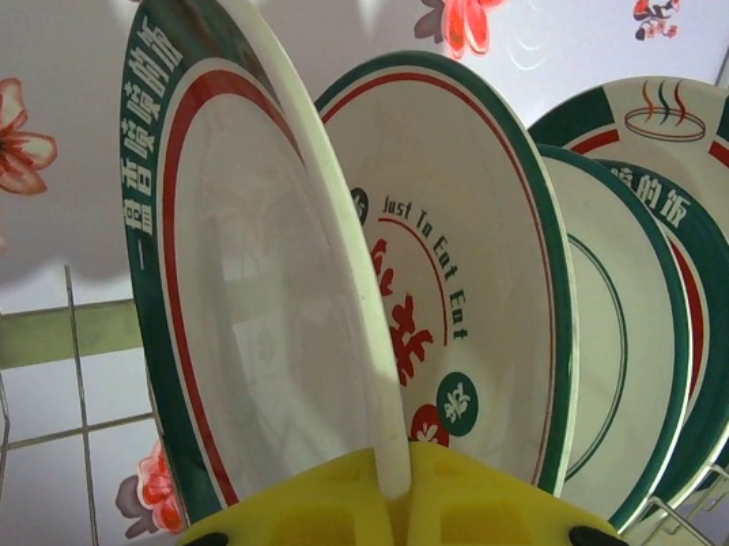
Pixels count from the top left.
[request] Could you check if the green-and-red banded plate @ (241, 306) is closer to the camera than 100 mm?
[reply] No.
[request] How far away from the viewer does point (546, 247) sit? (in millimeters) Leave out the unit.
[reply] 113
[request] What's the camera's distance to point (559, 61)? (in millimeters) Leave out the unit.
[reply] 469
[request] Point (86, 49) closer than the racked plates @ (601, 333)?
[reply] No.
[request] what's the gap in depth from point (378, 419) to point (165, 4)
(in millimeters) Leave out the unit.
[reply] 58
